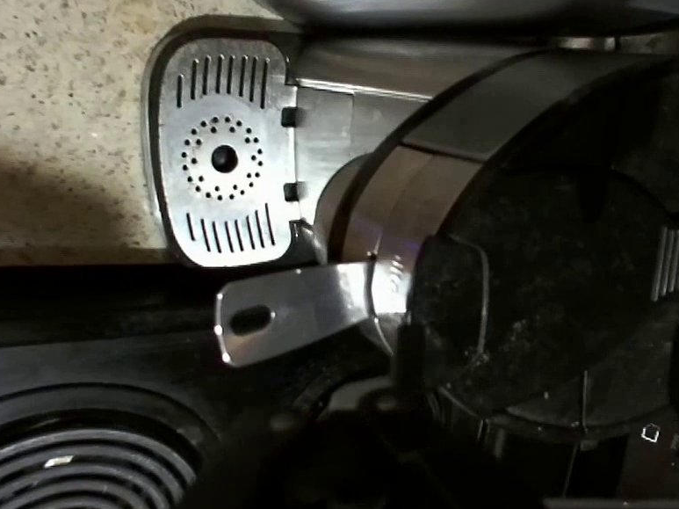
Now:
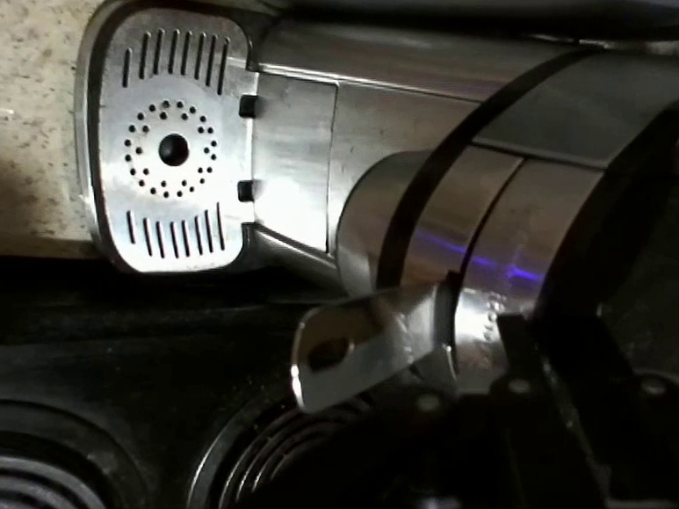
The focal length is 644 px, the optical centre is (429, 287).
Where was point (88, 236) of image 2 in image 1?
[165, 243]
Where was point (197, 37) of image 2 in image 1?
[239, 60]
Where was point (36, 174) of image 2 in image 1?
[121, 195]
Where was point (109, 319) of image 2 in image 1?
[186, 314]
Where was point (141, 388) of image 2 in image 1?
[217, 371]
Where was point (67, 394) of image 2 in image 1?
[156, 378]
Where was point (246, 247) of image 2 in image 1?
[294, 242]
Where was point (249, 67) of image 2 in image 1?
[288, 82]
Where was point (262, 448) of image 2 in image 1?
hidden
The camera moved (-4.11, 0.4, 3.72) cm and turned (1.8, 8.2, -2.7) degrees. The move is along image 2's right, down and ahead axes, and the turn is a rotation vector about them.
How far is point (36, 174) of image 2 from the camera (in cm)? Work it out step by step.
Match in image 1: (121, 195)
Lens distortion: small
Corrected for the turn = (121, 195) rotated by (-1.8, -8.2, 2.7) degrees = (5, 191)
Shift in x = 5 - 36 = -31 px
Pixels from centre = 5 - 429 = -424 px
Depth = (focal length · move right - pixels from centre · move ahead) / shift = (644 · (-4.11) - (-424) · 3.72) / (-31) = (-2646.84 - (-1577.28)) / (-31) = -1069.56 / (-31) = 34.5 cm
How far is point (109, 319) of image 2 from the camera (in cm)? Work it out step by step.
Match in image 1: (186, 314)
Lens distortion: small
Corrected for the turn = (186, 314) rotated by (-1.8, -8.2, 2.7) degrees = (72, 322)
Shift in x = 72 - 109 = -37 px
Pixels from centre = 72 - 429 = -357 px
Depth = (focal length · move right - pixels from centre · move ahead) / shift = (644 · (-4.11) - (-357) · 3.72) / (-37) = (-2646.84 - (-1328.04)) / (-37) = -1318.8 / (-37) = 35.6 cm
